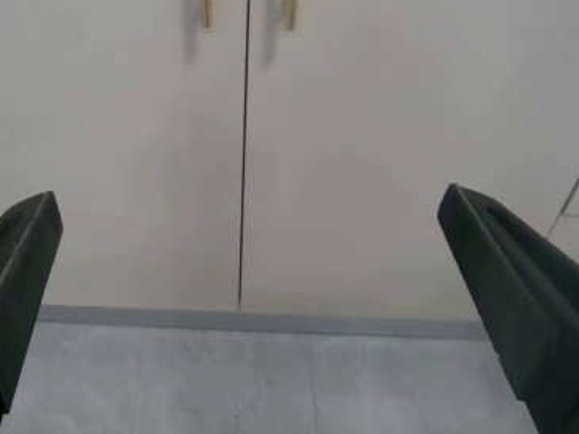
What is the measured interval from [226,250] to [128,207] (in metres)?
0.152

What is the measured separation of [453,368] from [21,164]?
0.757 metres

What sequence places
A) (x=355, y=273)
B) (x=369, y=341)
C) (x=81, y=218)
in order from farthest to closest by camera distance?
(x=369, y=341) → (x=355, y=273) → (x=81, y=218)

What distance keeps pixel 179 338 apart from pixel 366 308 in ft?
1.088

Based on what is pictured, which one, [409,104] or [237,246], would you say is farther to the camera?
[237,246]

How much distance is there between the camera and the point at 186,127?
601 millimetres

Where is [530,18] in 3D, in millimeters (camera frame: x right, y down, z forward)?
(235, -197, 548)

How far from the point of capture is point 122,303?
785 millimetres

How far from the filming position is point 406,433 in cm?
80.5

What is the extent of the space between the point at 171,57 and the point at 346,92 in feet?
0.645

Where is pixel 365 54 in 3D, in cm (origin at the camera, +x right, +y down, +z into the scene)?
(7.7, -17.1, 56.1)

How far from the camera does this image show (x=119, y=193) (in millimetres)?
656

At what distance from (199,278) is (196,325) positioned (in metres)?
0.182

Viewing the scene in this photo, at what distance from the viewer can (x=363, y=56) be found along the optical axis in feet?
1.843

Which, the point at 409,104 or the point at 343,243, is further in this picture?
the point at 343,243

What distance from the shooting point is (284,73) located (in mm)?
568

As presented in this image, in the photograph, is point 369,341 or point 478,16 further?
point 369,341

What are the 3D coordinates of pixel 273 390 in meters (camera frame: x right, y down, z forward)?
(-0.029, 0.286, 0.840)

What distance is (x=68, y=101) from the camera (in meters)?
0.569

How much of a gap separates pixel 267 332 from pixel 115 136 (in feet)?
1.559

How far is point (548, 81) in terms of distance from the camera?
0.593 meters

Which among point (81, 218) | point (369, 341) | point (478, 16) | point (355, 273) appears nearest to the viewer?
point (478, 16)

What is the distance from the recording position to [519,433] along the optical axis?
82.6cm
